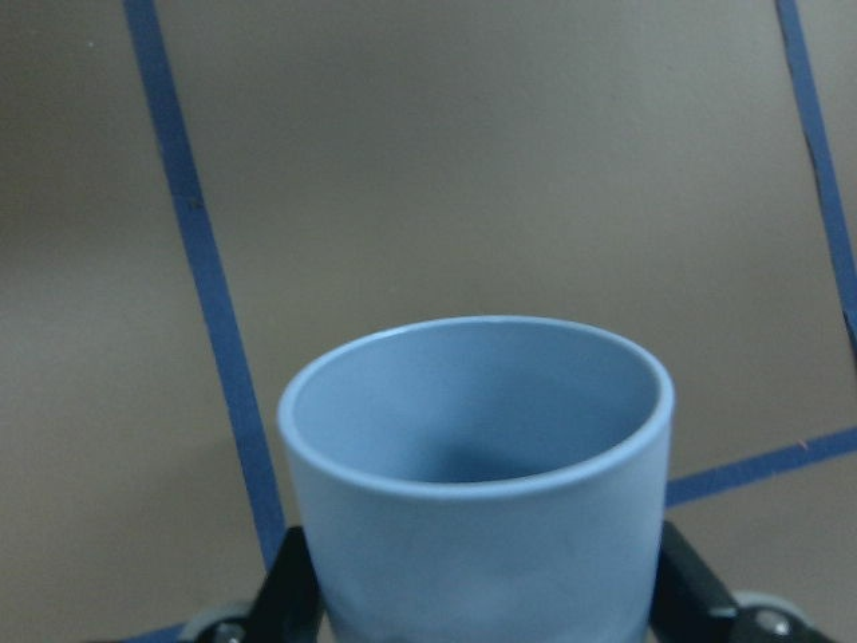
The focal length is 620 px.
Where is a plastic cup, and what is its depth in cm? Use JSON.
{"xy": [477, 458], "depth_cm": 16.6}
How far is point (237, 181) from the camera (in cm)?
21.6
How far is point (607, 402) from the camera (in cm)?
16.6
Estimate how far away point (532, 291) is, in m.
0.233
